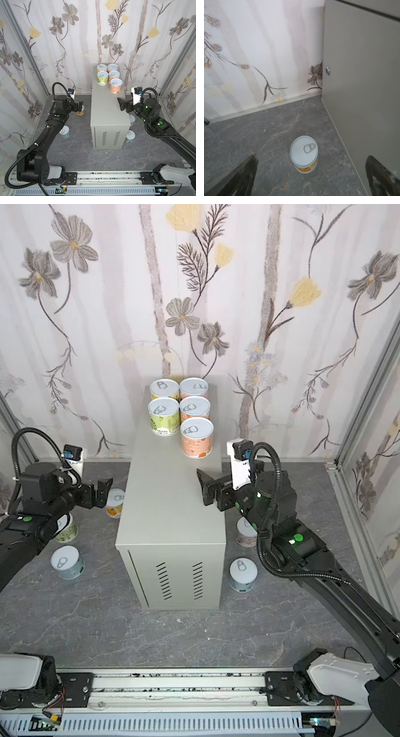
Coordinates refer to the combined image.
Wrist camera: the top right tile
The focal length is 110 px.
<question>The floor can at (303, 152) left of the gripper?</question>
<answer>Yes.</answer>
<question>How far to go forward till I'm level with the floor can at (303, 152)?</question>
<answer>136 millimeters.</answer>
